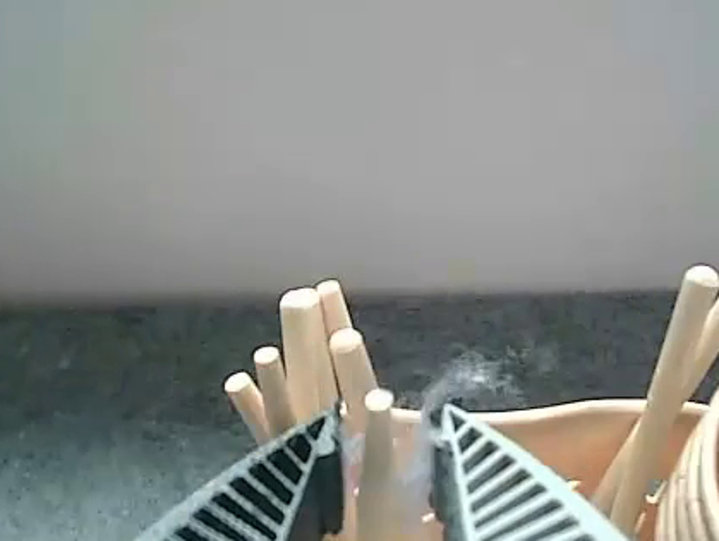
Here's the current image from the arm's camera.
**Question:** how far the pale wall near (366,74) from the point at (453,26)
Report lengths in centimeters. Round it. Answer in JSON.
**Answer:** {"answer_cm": 4}

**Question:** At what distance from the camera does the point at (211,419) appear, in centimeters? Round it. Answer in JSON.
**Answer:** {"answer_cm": 33}

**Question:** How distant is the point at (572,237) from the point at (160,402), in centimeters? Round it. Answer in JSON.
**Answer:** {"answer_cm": 22}

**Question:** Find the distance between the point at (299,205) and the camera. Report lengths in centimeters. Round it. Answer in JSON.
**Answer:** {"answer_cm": 36}

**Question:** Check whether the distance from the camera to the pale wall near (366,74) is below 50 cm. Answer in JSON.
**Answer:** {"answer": true}

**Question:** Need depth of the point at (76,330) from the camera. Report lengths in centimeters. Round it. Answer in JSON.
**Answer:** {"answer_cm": 36}

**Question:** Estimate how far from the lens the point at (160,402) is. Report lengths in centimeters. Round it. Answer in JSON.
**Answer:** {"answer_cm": 33}

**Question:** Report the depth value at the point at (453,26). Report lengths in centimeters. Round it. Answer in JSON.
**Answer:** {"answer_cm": 31}

